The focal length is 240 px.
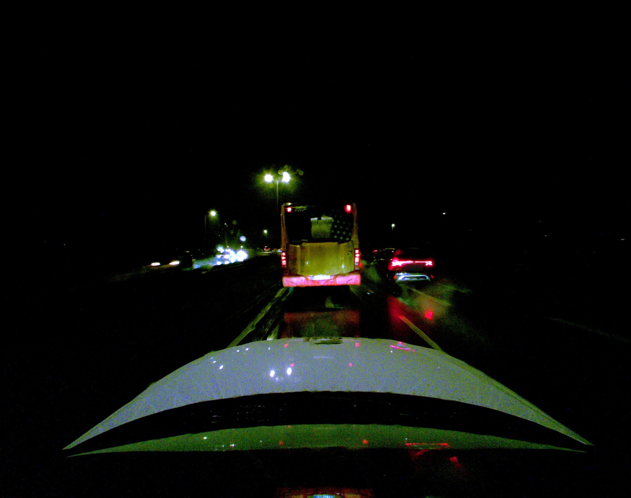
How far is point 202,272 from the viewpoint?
305 inches

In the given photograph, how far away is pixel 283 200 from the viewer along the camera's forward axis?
7.29 metres

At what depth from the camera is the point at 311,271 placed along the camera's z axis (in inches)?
285

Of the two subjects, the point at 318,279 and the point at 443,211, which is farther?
the point at 443,211

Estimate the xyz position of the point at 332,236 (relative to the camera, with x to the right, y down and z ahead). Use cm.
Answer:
(38, -32, 728)

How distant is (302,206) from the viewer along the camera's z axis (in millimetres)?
7294

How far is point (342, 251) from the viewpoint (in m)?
7.28

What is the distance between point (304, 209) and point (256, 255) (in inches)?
463

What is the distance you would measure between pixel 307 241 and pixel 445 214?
94.1ft

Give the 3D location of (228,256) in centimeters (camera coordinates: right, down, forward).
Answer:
(-1459, 139, 3788)

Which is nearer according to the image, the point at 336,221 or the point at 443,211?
the point at 336,221

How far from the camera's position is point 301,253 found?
286 inches

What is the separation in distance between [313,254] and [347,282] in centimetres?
136

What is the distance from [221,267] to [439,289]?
822 cm

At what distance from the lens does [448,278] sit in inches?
192

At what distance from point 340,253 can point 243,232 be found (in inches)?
2040

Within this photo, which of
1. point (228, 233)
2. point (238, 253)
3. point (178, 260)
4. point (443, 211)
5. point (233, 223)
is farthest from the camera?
point (233, 223)

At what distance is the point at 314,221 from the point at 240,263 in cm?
652

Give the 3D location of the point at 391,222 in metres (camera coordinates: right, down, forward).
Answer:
(3.37, -1.16, 11.16)

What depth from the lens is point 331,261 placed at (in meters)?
7.25

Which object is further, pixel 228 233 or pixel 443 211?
pixel 228 233

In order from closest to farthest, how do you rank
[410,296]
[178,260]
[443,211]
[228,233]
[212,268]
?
[410,296]
[212,268]
[178,260]
[443,211]
[228,233]

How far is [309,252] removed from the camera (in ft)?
23.8
